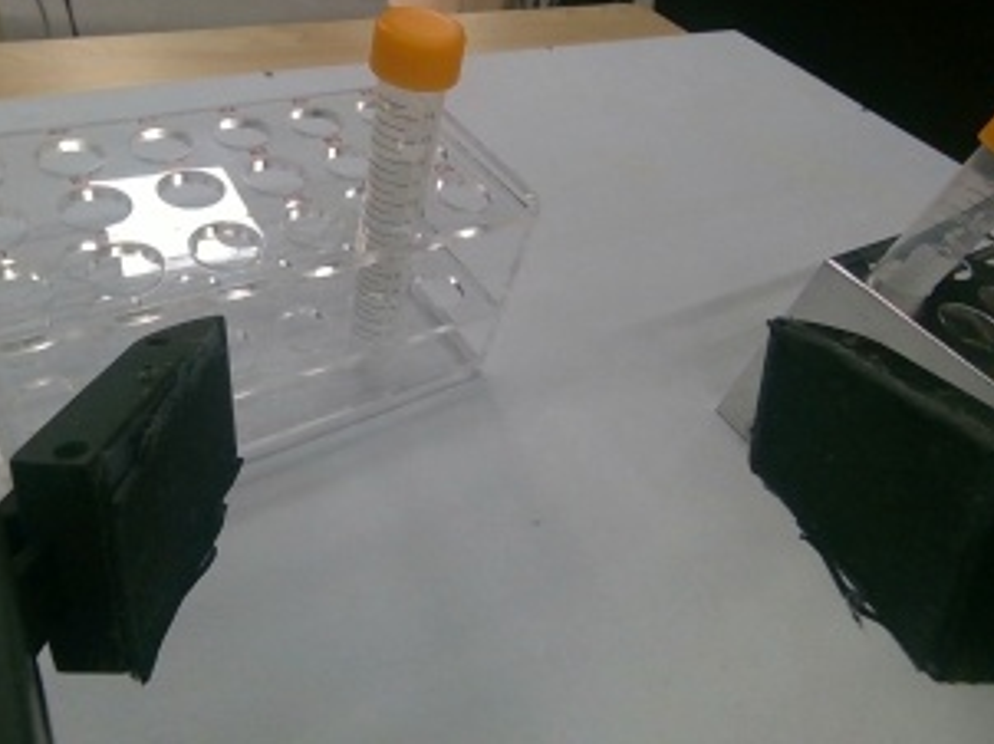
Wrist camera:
- How wide is the orange cap at x=419, y=37 from the gripper's point of view?
- 2.0 cm
